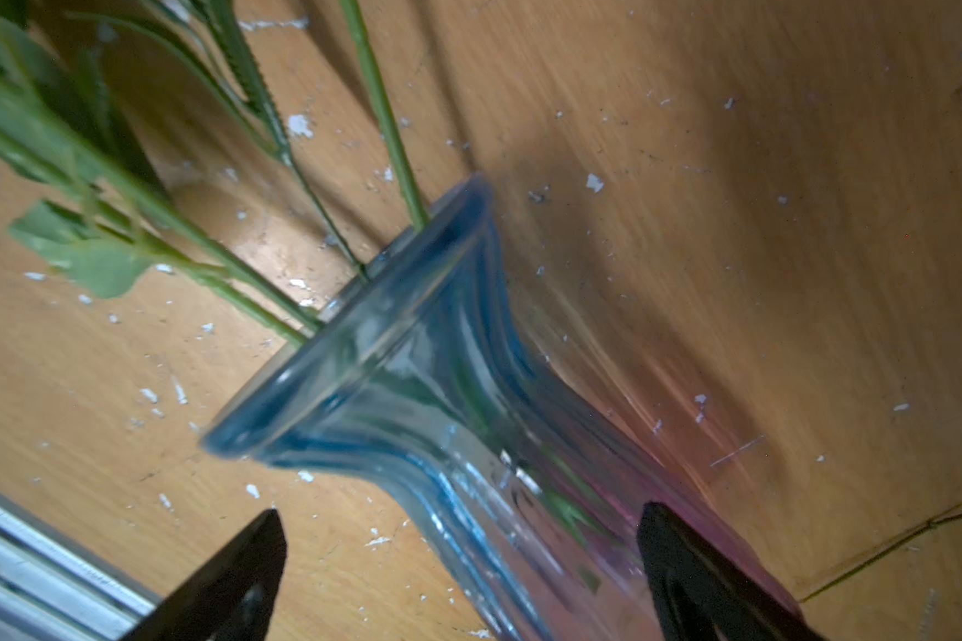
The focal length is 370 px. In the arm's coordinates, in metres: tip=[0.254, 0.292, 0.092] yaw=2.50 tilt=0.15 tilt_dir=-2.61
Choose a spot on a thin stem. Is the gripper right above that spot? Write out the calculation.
Thin stem: pixel (354, 19)
Spot straight below the gripper: (445, 371)
Gap right in the image: about -0.031 m
Gap up in the image: about 0.129 m
Image right, in the arm's axes = (cos(yaw), sin(yaw)) = (cos(2.50), sin(2.50)) = (-0.801, 0.598)
Image up, in the arm's axes = (-sin(yaw), cos(yaw)) = (-0.598, -0.801)
Move = gap right * image right + gap up * image up = -0.031 * (-0.801, 0.598) + 0.129 * (-0.598, -0.801) = (-0.052, -0.122) m
Goal = tip + move = (0.254, 0.292) + (-0.052, -0.122) = (0.202, 0.170) m
Length of the move = sqrt((-0.052)^2 + (-0.122)^2) = 0.133 m
Lined up (within 0.02 m)? 0.133 >= 0.02, so no
